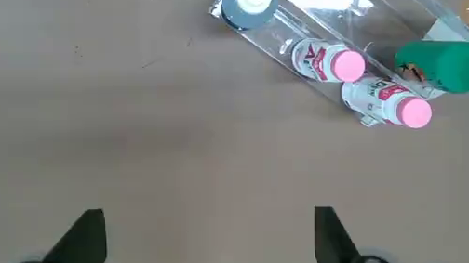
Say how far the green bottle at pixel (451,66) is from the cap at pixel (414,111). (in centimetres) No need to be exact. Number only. 7
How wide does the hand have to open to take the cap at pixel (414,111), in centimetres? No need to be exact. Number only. 4
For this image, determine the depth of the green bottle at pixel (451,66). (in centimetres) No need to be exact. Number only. 42
